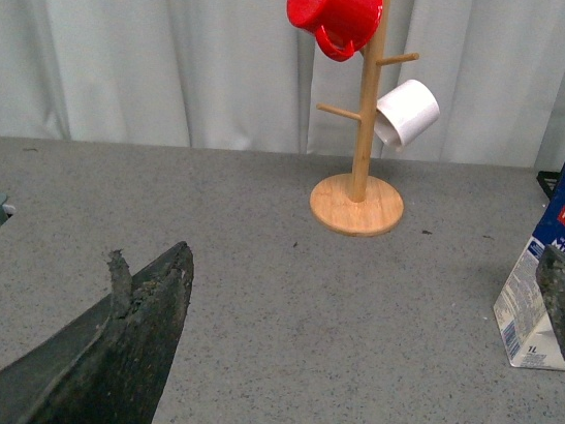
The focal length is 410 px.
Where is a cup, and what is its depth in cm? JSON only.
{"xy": [408, 109], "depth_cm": 49.9}
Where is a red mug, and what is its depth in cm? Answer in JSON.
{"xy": [335, 5], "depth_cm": 37.8}
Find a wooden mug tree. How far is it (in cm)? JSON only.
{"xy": [355, 204], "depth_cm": 57.2}
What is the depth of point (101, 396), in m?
0.07
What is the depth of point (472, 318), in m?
0.44
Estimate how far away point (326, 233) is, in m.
0.54
